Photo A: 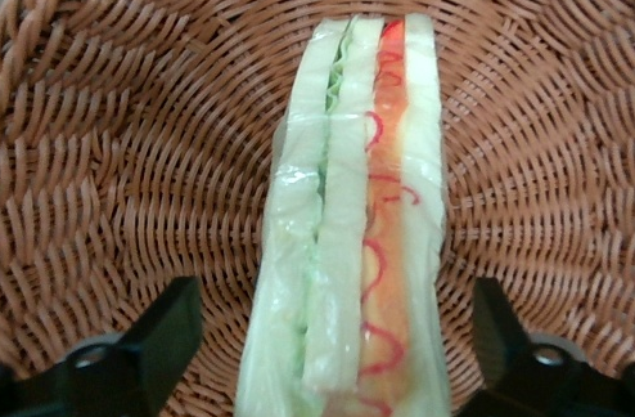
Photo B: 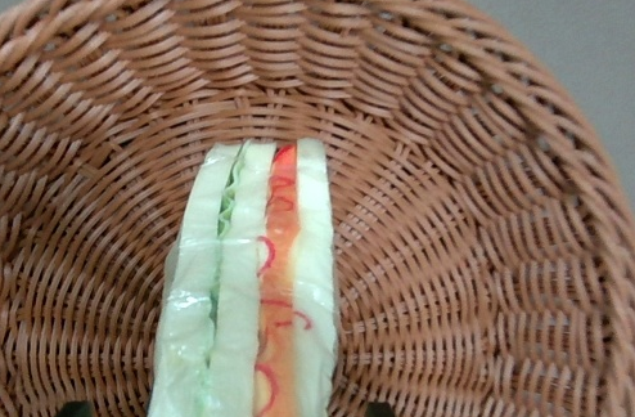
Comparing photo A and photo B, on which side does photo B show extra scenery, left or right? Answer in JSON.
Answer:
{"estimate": "right"}
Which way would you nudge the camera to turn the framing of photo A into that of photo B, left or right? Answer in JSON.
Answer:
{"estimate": "right"}
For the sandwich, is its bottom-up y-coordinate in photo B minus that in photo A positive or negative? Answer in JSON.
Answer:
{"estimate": "negative"}
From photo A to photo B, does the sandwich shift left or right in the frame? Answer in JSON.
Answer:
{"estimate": "left"}
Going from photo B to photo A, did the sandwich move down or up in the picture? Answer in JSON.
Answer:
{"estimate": "up"}
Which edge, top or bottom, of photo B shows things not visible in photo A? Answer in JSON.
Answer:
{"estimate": "top"}
